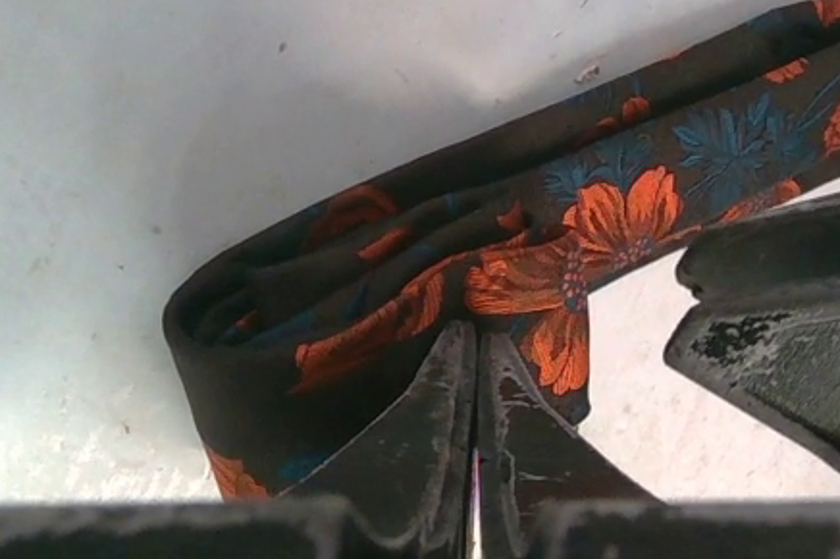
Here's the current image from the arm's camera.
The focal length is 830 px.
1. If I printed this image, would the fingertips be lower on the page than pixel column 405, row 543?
No.
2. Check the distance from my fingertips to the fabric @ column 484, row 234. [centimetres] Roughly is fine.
It's 2 cm.
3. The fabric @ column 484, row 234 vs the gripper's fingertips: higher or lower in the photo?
In the photo, the fabric @ column 484, row 234 appears higher than the gripper's fingertips.
